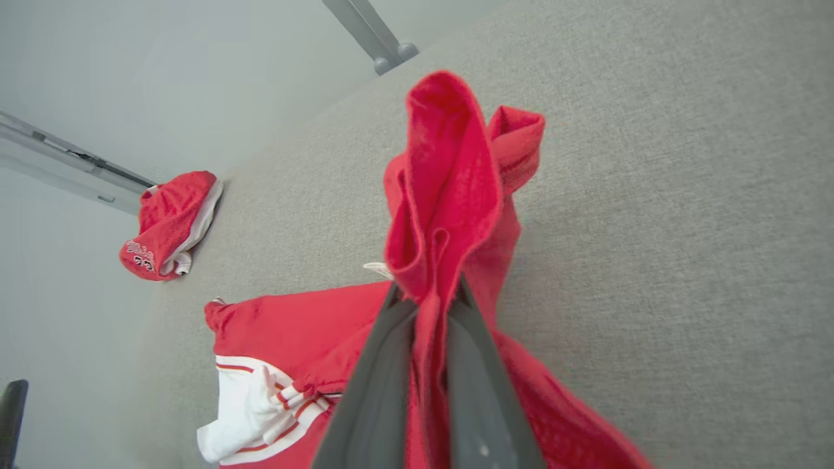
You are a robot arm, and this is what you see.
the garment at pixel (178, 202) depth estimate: 50.7 cm
